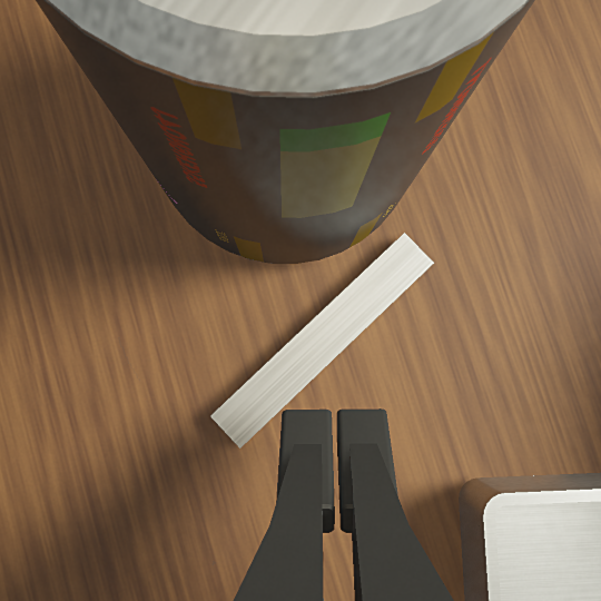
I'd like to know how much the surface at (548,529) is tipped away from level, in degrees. 0°.
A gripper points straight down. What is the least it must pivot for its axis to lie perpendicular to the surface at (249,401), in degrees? 0°.
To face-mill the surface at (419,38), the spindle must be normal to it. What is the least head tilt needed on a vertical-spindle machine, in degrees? 45°.
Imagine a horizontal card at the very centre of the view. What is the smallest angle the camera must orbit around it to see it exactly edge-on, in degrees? 83°.
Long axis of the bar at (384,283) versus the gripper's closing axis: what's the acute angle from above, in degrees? 43°.
